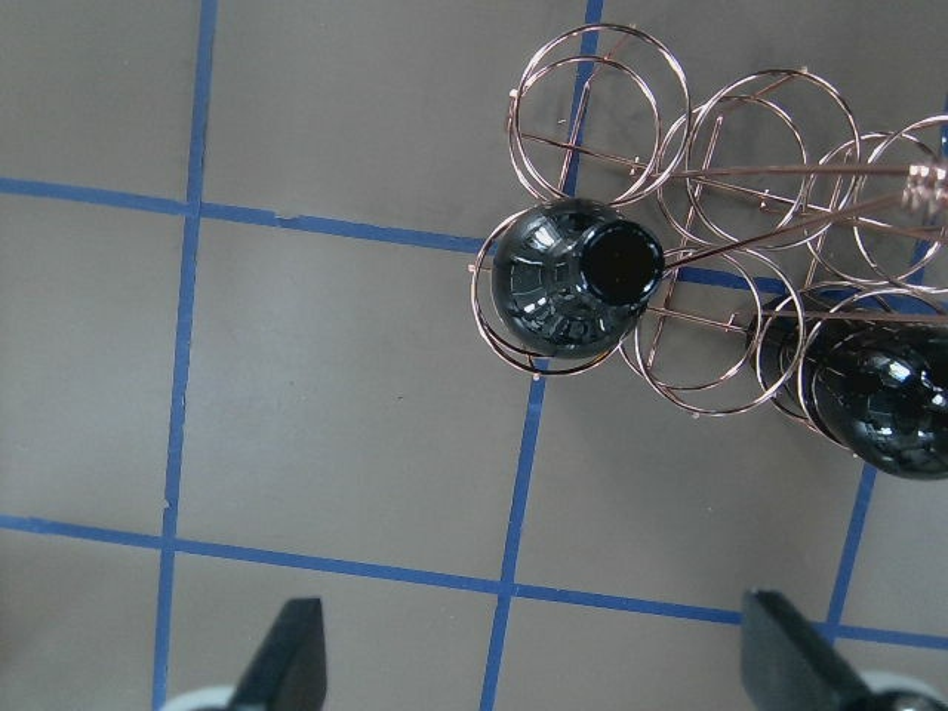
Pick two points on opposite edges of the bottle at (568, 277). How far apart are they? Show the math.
True span: about 6.9 cm
Edge pixels: (526, 345), (610, 210)
Apparent span = sqrt((610 - 526)^2 + (345 - 210)^2) = 159 px
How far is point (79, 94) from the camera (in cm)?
44.3
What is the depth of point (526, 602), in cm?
49.5
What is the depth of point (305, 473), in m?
0.482
